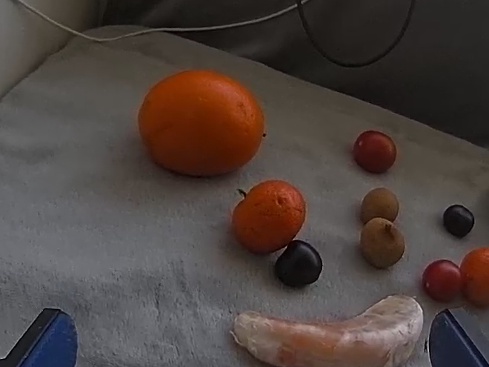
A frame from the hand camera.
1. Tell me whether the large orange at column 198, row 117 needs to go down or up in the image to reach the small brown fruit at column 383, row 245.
down
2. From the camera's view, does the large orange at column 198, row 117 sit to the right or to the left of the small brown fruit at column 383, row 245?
left
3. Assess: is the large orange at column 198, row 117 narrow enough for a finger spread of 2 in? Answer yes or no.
no
